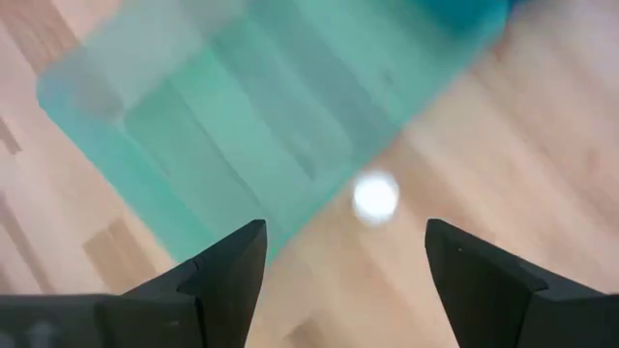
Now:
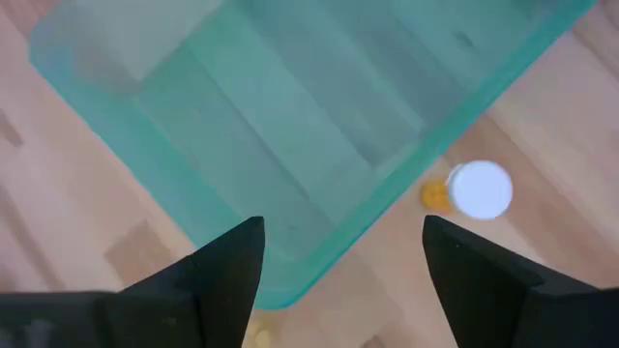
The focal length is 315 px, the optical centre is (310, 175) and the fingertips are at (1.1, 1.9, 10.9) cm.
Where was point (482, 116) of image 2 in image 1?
[399, 139]
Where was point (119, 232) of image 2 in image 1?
[97, 227]
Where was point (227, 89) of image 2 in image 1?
[200, 116]
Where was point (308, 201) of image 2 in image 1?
[258, 207]
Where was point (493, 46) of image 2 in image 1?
[410, 82]
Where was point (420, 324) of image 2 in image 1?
[341, 314]
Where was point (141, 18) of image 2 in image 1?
[133, 58]
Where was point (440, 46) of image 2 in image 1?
[369, 81]
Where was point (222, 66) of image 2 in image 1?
[197, 97]
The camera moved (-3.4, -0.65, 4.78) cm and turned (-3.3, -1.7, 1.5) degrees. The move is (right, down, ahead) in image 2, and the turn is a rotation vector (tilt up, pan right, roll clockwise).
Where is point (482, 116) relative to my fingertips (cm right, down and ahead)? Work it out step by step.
In image 1: (399, 139)
Lens distortion: small
Without the rotation = (399, 139) rotated by (3.3, 1.7, -1.5) degrees = (409, 118)
Shift in x = 409 - 482 = -73 px
Pixels from centre = 409 - 310 = 99 px
Depth = (focal length * move right - pixels from centre * move ahead) / shift = (315 * (-3.4) - 99 * 4.78) / (-73) = (-1071 - 473.22) / (-73) = -1544.22 / (-73) = 21.2 cm
Right of the camera = (x - centre x) * depth / focal length = (482 - 310) * 21.2 / 315 = 11.6 cm
Down from the camera = (y - centre y) * depth / focal length = (116 - 175) * 21.2 / 315 = -4.0 cm
Offset = (right, down, depth) - fingertips = (11.6, -4.0, 21.2) - (1.1, 1.9, 10.9) = (10.5, -5.9, 10.3) cm
Between the fingers? no
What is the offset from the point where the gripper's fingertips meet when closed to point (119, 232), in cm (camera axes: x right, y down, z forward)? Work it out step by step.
In image 1: (97, 227)
Lens distortion: small
Without the rotation = (97, 227) rotated by (3.3, 1.7, -1.5) degrees = (113, 213)
Shift in y = 213 - 232 = -19 px
Pixels from centre = 213 - 175 = 38 px
Depth = (focal length * move down - pixels from centre * move ahead) / shift = (315 * (-0.65) - 38 * 4.78) / (-19) = (-204.75 - 181.64) / (-19) = -386.39 / (-19) = 20.3 cm
Right of the camera = (x - centre x) * depth / focal length = (119 - 310) * 20.3 / 315 = -12.3 cm
Down from the camera = (y - centre y) * depth / focal length = (232 - 175) * 20.3 / 315 = 3.7 cm
Offset = (right, down, depth) - fingertips = (-12.3, 3.7, 20.3) - (1.1, 1.9, 10.9) = (-13.4, 1.8, 9.4) cm
Between the fingers? no
